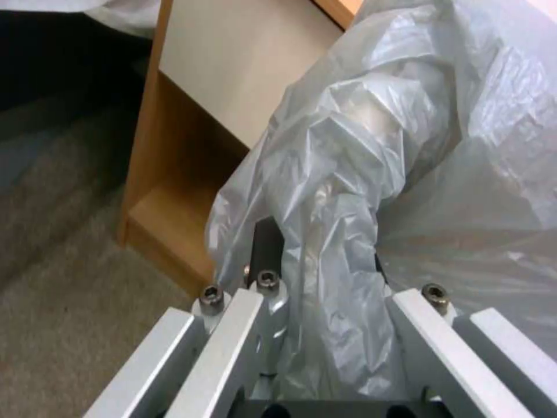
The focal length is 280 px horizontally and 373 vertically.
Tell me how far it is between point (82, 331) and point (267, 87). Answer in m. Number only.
0.374

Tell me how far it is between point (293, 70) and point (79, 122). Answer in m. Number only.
0.527

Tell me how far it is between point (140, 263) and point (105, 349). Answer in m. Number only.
0.122

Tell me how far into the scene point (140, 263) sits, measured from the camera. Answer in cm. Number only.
50.2

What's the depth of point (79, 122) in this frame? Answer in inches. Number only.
23.2

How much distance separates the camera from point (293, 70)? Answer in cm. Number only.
29.9

